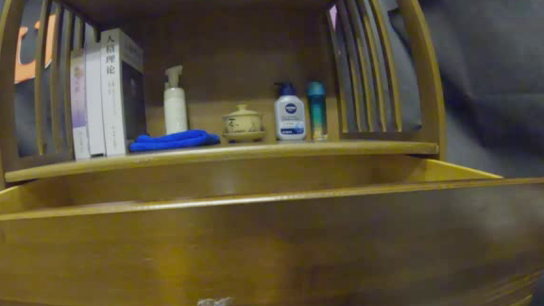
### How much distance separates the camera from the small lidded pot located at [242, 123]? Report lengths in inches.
I'd estimate 22.8 in.

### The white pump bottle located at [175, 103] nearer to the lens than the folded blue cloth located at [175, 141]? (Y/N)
N

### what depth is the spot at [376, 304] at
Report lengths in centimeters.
Roughly 13.7 cm.

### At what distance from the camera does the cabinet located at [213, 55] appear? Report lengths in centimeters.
Maybe 63.6 cm.

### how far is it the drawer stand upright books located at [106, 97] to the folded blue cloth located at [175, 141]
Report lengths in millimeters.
That's roughly 154 mm.

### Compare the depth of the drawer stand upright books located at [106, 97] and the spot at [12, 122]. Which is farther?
The drawer stand upright books located at [106, 97], it's more distant.

